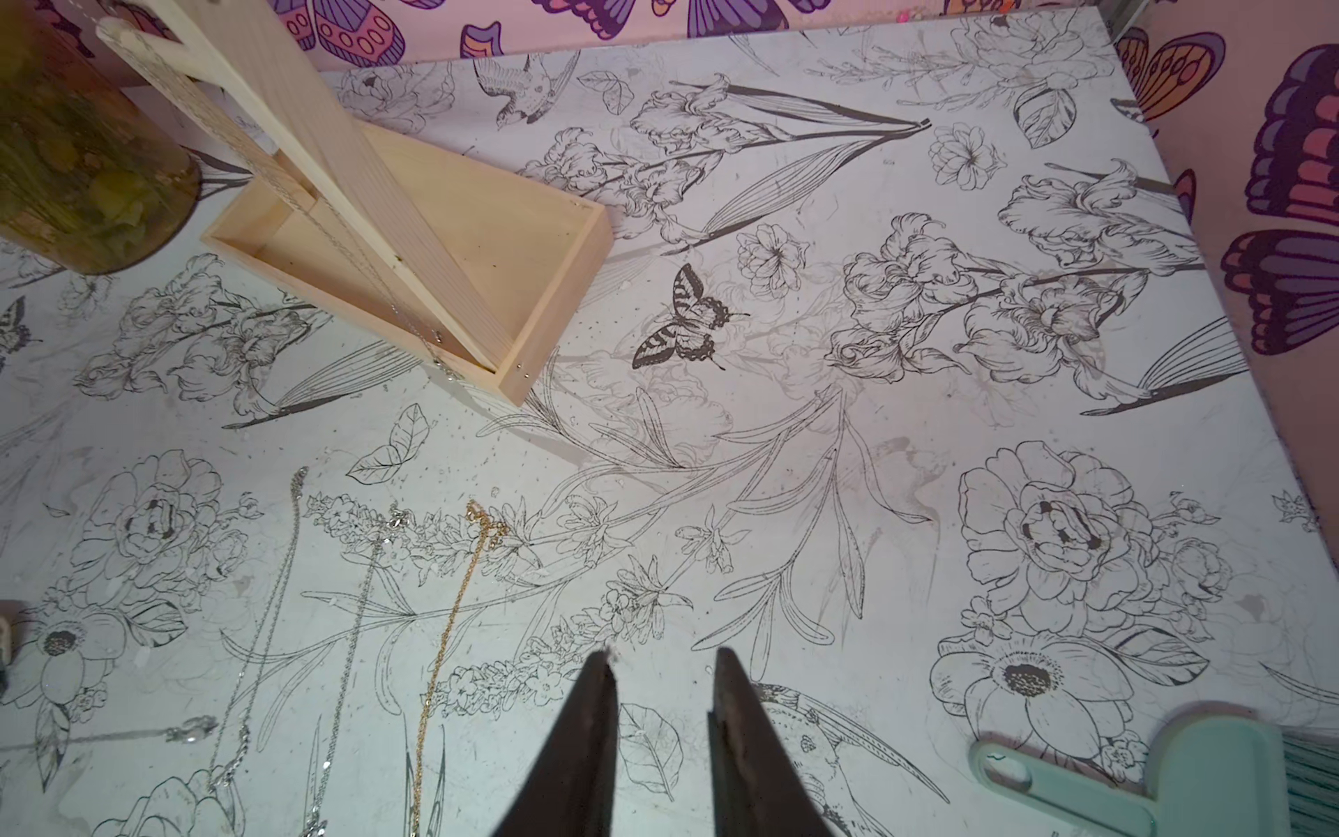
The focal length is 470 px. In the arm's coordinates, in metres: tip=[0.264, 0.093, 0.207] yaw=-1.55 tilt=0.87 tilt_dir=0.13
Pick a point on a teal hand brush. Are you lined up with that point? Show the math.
Teal hand brush: pixel (1211, 774)
Spot straight below the gripper: (701, 644)
Offset right in the picture ≈ 0.244 m
Offset up in the picture ≈ -0.049 m
Picture right, in the arm's axes = (cos(yaw), sin(yaw)) = (cos(-1.55), sin(-1.55)) = (0.021, -1.000)
Picture up, in the arm's axes = (-sin(yaw), cos(yaw)) = (1.000, 0.021)
Move = offset right × picture right + offset up × picture up = 0.244 × (0.021, -1.000) + (-0.049) × (1.000, 0.021) = (-0.044, -0.245) m
New position = tip + move = (0.264, 0.093) + (-0.044, -0.245) = (0.220, -0.152) m
Length of the move = √((-0.044)² + (-0.245)²) = 0.249 m
Lined up (within 0.02 m)? 0.249 ≥ 0.02, so no
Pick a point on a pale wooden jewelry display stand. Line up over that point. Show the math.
Pale wooden jewelry display stand: pixel (509, 259)
Spot straight below the gripper: (701, 644)
Offset right in the picture ≈ -0.150 m
Offset up in the picture ≈ 0.267 m
Picture right, in the arm's axes = (cos(yaw), sin(yaw)) = (cos(-1.55), sin(-1.55)) = (0.021, -1.000)
Picture up, in the arm's axes = (-sin(yaw), cos(yaw)) = (1.000, 0.021)
Move = offset right × picture right + offset up × picture up = -0.150 × (0.021, -1.000) + 0.267 × (1.000, 0.021) = (0.264, 0.156) m
New position = tip + move = (0.264, 0.093) + (0.264, 0.156) = (0.528, 0.249) m
Length of the move = √(0.264² + 0.156²) = 0.307 m
Lined up before the move (within 0.02 m)? 0.307 ≥ 0.02, so no
